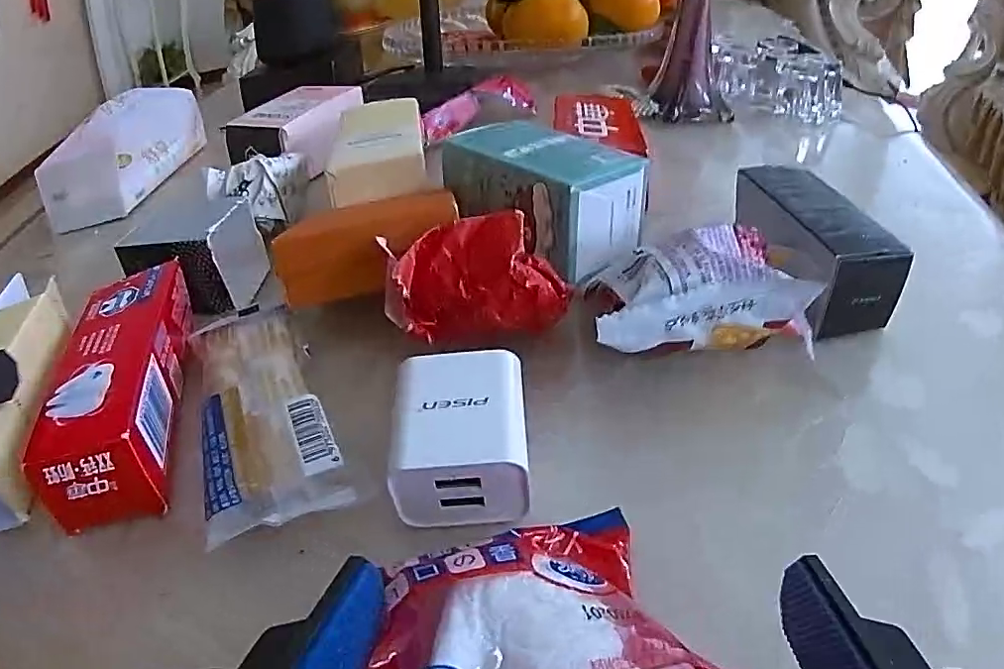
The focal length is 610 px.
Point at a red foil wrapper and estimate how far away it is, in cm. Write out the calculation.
Position in the image: (478, 281)
Edges: (385, 294), (552, 267)
Apparent span = sqrt((552 - 385)^2 + (294 - 267)^2) = 169 px
Physical span: about 5.4 cm
Depth = focal length * physical span / apparent span = 610 * 5.4 / 169 = 19.5 cm
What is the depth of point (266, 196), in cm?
25.5
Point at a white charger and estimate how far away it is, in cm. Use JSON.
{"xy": [458, 435], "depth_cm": 15.0}
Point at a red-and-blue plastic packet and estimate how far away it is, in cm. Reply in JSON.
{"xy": [557, 664], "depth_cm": 9.9}
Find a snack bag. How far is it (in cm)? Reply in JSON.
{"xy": [696, 306], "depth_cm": 17.0}
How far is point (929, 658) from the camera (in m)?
0.129
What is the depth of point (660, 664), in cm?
10.3
